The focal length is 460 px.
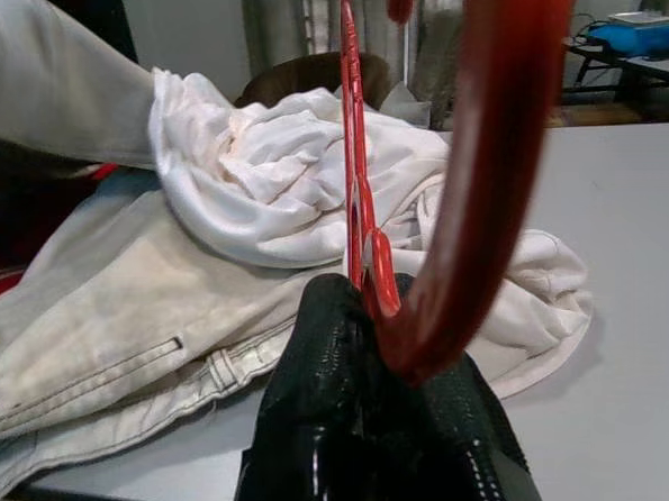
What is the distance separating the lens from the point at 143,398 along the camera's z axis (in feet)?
0.831

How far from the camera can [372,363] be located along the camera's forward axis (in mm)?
68

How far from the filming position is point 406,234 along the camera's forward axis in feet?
1.032

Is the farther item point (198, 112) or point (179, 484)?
point (198, 112)

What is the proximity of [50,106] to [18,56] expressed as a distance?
3.6 centimetres

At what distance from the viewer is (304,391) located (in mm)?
60

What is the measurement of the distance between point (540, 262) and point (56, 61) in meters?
0.335

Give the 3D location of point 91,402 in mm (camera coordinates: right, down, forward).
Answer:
(-123, 77, 228)

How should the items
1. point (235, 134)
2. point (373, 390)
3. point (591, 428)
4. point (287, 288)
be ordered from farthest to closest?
point (235, 134) → point (287, 288) → point (591, 428) → point (373, 390)

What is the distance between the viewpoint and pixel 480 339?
254 mm

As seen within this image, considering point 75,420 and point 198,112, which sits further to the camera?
point 198,112

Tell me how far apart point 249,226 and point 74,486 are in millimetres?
168

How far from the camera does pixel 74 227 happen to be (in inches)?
11.78

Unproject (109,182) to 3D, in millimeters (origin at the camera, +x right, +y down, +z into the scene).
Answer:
(-182, -55, 363)

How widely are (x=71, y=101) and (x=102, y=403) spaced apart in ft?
0.664

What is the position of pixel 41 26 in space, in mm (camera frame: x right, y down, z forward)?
(-178, -136, 271)

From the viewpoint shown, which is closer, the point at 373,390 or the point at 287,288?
the point at 373,390

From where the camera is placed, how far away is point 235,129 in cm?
38.5

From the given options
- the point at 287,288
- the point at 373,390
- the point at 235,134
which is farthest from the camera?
the point at 235,134

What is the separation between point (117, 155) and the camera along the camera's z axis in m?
0.353

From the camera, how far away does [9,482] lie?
0.217 metres

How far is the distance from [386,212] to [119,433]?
21.0cm

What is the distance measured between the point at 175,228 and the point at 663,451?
0.307 m
